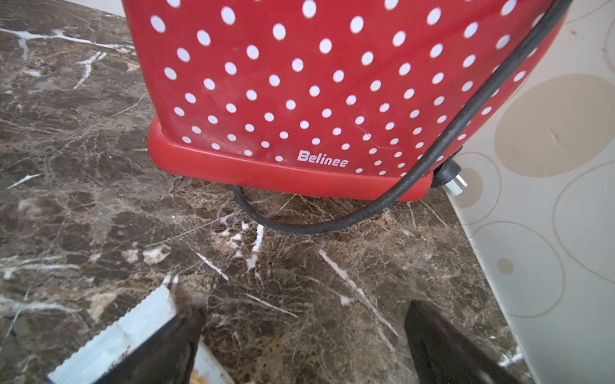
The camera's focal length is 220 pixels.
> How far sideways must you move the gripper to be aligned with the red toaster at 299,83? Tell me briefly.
Probably 0.6 cm to the left.
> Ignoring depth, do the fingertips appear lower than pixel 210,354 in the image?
No.
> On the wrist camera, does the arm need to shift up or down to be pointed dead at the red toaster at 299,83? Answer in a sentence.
Go up to aim at the red toaster at 299,83.
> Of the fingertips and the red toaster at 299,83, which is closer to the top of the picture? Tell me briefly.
The red toaster at 299,83 is closer to the top edge than the fingertips.
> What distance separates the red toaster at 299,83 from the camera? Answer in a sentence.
It's about 12.6 cm away.
